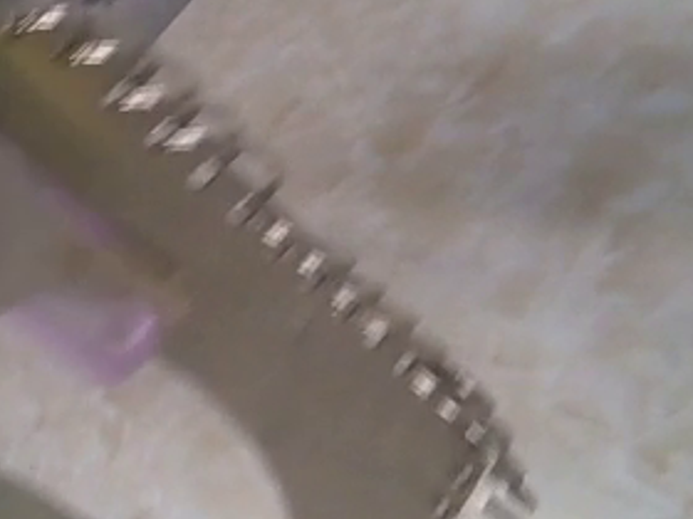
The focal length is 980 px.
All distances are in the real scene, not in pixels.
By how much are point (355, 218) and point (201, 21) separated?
356 millimetres

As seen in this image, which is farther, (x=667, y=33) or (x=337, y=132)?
(x=337, y=132)

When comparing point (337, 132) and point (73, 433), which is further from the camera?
point (337, 132)

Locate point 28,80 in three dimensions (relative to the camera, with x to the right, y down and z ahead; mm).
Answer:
(-44, -25, 132)

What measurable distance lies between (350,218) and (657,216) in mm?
161

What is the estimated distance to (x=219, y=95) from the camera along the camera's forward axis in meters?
0.68

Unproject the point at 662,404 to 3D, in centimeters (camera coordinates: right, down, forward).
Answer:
(10.7, 4.9, 34.7)

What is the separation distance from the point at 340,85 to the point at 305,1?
0.442ft

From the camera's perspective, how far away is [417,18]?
605mm

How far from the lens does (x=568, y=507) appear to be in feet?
1.11

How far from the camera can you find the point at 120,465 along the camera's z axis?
472mm

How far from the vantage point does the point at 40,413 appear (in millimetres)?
538

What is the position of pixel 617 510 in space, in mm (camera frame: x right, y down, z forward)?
(87, 82, 330)

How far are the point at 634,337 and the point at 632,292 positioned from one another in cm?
2.2

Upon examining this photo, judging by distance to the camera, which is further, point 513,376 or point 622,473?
point 513,376

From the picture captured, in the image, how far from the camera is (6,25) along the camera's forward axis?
129 millimetres

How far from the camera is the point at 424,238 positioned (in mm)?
467

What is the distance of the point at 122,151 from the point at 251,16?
2.068 feet

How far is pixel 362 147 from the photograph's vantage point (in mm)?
545

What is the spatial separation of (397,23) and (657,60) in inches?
7.66

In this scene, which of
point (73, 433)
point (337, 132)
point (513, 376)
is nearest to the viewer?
point (513, 376)

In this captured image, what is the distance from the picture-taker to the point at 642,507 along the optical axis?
0.33 m

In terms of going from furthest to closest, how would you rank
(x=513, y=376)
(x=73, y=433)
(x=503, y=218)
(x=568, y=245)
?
(x=73, y=433), (x=503, y=218), (x=568, y=245), (x=513, y=376)
